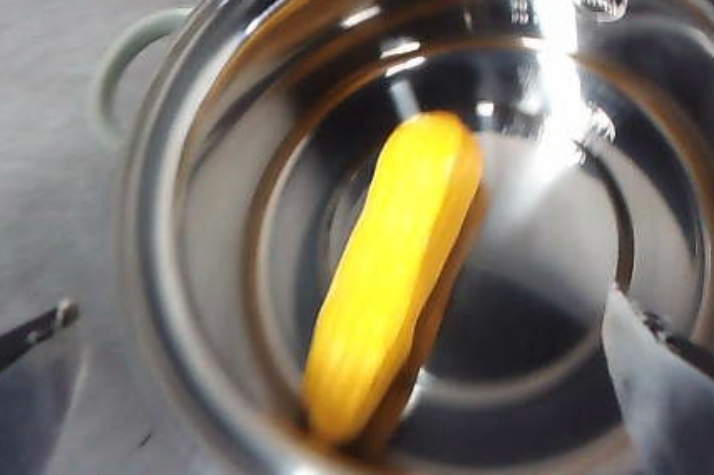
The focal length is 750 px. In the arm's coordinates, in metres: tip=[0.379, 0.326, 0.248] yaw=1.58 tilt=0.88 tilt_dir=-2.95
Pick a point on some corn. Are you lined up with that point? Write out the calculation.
Corn: at (390, 273)
Going straight down, the gripper lands at: (445, 467)
Gap right in the image ≈ -0.014 m
Gap up in the image ≈ 0.065 m
Image right, in the arm's axes = (cos(yaw), sin(yaw)) = (cos(1.58), sin(1.58)) = (-0.009, 1.000)
Image up, in the arm's axes = (-sin(yaw), cos(yaw)) = (-1.000, -0.009)
Move = gap right × image right + gap up × image up = -0.014 × (-0.009, 1.000) + 0.065 × (-1.000, -0.009) = (-0.065, -0.015) m
Goal = tip + move = (0.379, 0.326) + (-0.065, -0.015) = (0.314, 0.311) m
Length of the move = √((-0.065)² + (-0.015)²) = 0.067 m
Lined up (within 0.02 m)? 0.067 ≥ 0.02, so no
